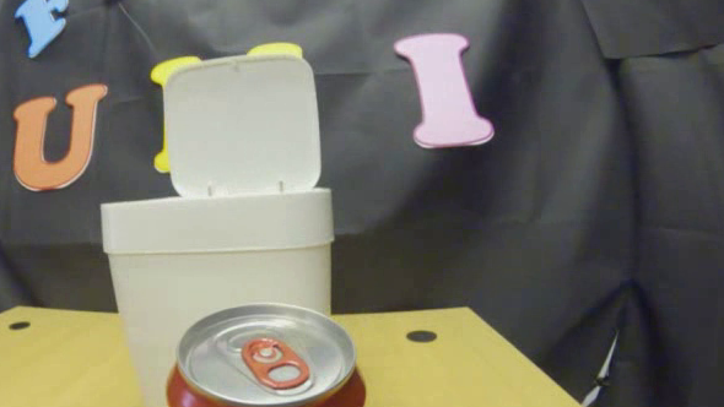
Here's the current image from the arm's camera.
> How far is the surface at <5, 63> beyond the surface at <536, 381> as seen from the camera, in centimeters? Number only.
25.8
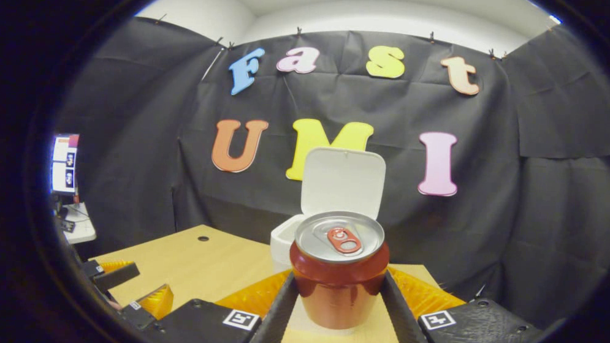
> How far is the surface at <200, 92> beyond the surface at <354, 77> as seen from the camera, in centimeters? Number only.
18.4
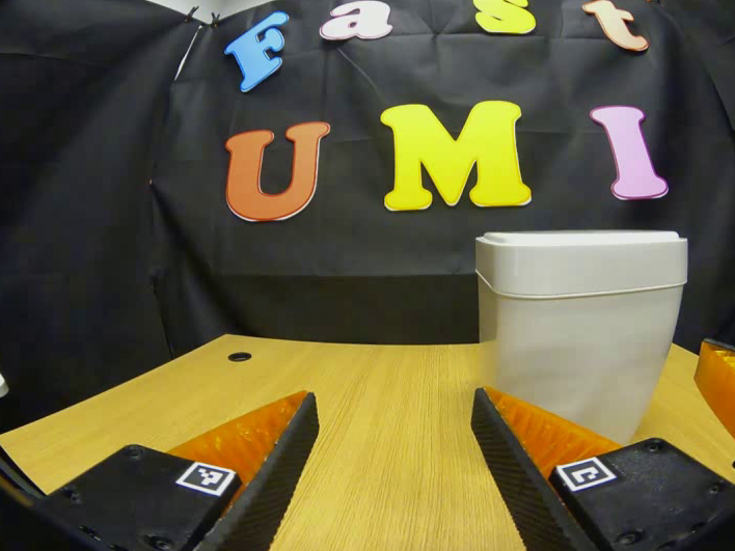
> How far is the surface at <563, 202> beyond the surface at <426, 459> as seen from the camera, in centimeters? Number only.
35.5
